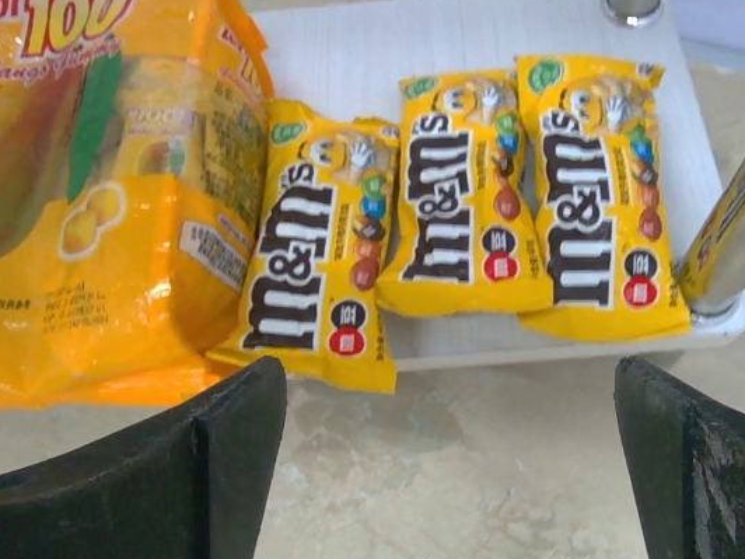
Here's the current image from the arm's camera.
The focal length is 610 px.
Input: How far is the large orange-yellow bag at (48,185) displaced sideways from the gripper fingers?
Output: Probably 145 mm left.
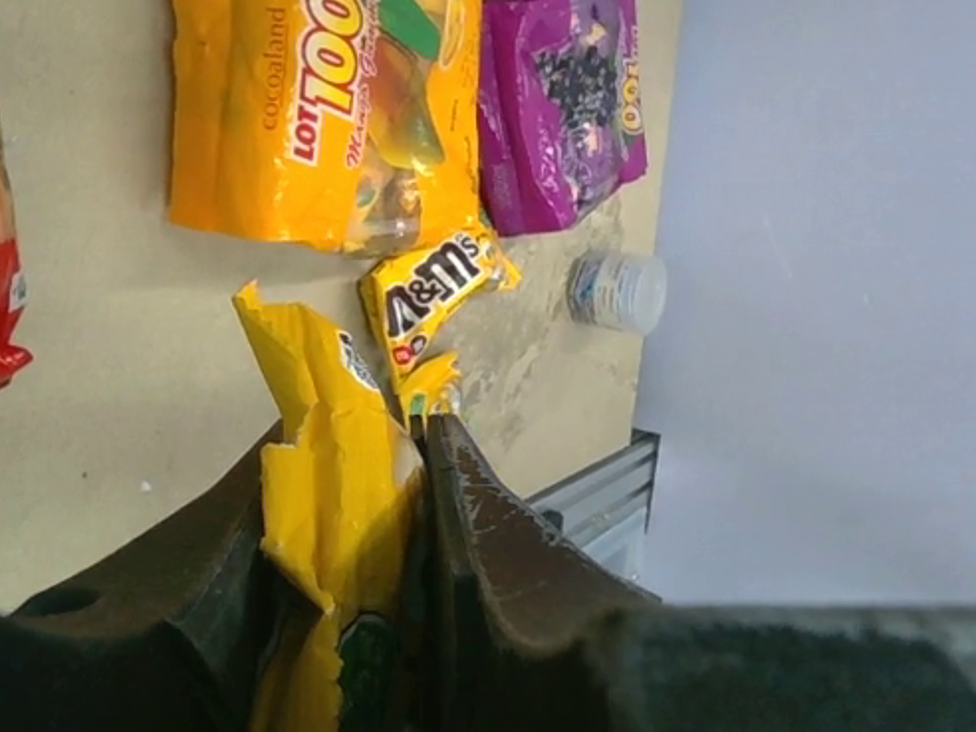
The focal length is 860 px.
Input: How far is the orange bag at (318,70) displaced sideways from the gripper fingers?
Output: Probably 28 mm left.
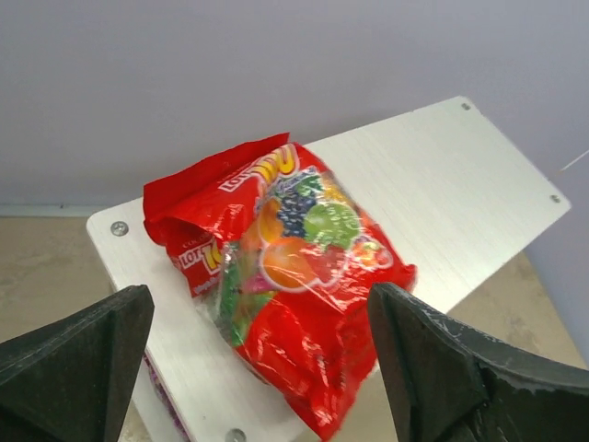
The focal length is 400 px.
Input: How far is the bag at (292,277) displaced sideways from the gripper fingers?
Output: Probably 14 mm right.
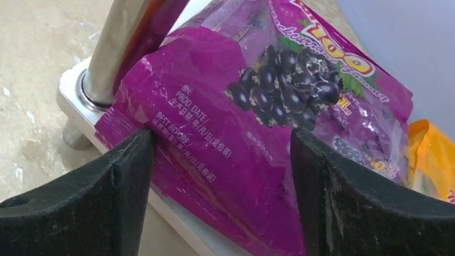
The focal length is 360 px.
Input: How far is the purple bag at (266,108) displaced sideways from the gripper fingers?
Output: Probably 20 mm right.
